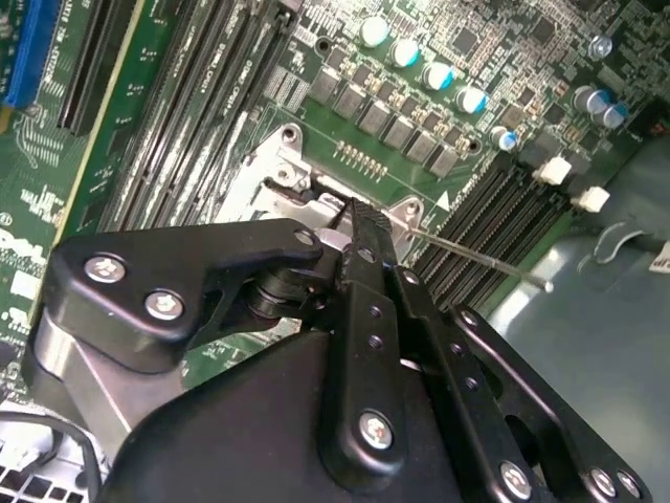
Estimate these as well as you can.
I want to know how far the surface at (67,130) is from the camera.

Roughly 15.2 centimetres.

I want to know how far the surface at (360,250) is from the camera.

Roughly 12.9 centimetres.

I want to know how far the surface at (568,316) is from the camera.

Roughly 16.1 centimetres.

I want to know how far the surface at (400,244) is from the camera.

Roughly 17.3 centimetres.

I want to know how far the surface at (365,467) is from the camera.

Roughly 5.8 centimetres.

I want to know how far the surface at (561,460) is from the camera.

Roughly 8.7 centimetres.

